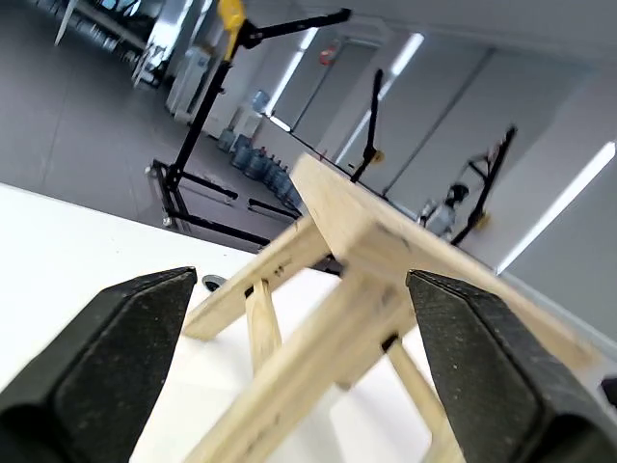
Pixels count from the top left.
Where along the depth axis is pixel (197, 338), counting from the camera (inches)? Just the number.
13.0
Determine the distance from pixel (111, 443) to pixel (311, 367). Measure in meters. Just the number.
0.113
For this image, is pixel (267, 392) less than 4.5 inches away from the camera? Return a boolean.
false
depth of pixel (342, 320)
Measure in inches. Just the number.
5.5
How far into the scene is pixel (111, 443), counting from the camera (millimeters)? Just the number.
60
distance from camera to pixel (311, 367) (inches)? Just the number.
6.4
